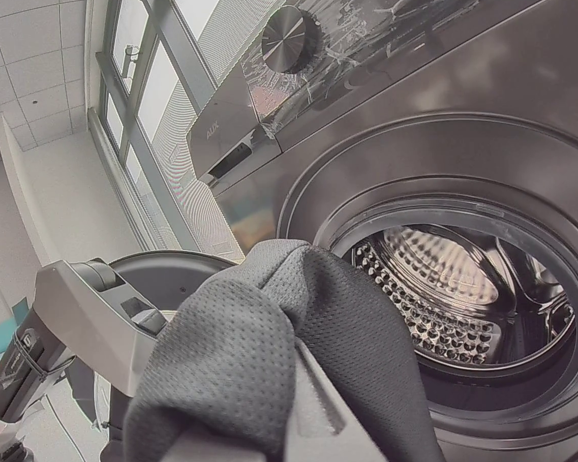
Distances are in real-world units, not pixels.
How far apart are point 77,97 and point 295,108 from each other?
3.963m

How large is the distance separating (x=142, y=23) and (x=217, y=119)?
2.097 meters

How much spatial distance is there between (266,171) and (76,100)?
3968mm

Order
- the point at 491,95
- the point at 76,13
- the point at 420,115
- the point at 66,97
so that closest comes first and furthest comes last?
the point at 491,95
the point at 420,115
the point at 76,13
the point at 66,97

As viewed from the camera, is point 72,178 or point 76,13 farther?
point 72,178

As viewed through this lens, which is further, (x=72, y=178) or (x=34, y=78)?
(x=72, y=178)

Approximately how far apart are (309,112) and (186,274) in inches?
10.53

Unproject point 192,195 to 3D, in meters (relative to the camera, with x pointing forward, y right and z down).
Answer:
(2.215, -0.844, -0.303)

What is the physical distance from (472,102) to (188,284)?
373 mm

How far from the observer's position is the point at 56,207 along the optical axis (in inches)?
114.91

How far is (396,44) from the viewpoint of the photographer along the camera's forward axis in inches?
5.79

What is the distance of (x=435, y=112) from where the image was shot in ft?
0.529

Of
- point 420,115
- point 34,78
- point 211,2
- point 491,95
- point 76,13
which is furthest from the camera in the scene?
point 34,78

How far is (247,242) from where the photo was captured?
17.11 inches

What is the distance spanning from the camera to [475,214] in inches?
7.11

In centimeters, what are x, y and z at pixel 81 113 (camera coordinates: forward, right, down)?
(290.3, -300.8, -163.9)

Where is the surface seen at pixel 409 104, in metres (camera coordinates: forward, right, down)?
(0.169, 0.090, -0.089)

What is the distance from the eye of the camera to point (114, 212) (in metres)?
3.447

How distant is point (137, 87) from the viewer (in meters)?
1.946

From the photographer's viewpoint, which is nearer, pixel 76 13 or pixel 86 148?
pixel 76 13

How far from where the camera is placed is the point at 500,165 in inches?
6.08

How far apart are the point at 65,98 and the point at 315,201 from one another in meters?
3.910

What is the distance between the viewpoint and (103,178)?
133.00 inches
